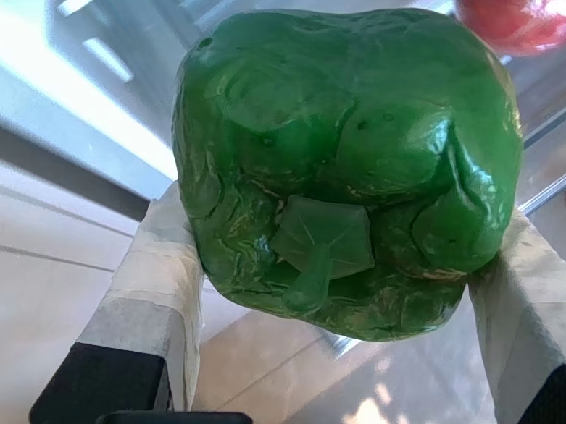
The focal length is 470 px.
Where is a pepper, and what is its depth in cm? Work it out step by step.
Location: (347, 163)
Endpoints: (178, 176), (519, 174)
Span in the image = √((519 − 178)² + (176 − 174)²) = 341 px
Real span ≈ 6.4 cm
Distance from the camera = focal length × real span / span in the image = 470 × 6.4 / 341 = 8.8 cm
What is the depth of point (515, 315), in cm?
8.2
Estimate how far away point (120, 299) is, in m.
0.079
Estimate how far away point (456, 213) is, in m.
0.082
